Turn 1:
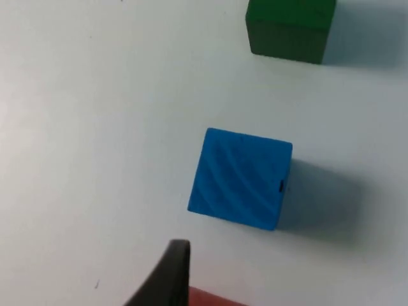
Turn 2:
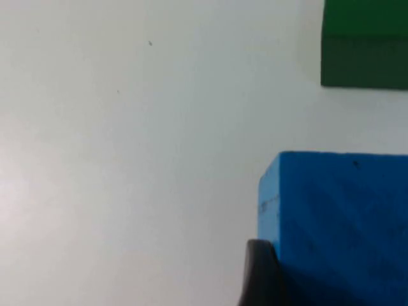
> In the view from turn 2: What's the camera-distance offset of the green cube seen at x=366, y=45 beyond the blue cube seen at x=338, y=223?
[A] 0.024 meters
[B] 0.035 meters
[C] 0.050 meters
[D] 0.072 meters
[D] 0.072 meters
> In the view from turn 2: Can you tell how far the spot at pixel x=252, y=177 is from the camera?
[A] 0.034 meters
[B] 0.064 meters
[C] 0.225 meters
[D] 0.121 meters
[C] 0.225 meters
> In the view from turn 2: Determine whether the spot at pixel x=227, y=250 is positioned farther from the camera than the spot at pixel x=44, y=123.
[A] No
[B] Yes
[A] No
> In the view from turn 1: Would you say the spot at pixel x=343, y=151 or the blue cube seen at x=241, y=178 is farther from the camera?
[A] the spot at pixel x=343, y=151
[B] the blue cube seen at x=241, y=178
[A] the spot at pixel x=343, y=151
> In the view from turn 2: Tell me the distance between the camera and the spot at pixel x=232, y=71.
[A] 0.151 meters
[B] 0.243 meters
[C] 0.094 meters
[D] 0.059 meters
[B] 0.243 meters
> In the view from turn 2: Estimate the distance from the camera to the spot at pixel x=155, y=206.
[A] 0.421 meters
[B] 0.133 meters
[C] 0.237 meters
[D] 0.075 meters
[C] 0.237 meters
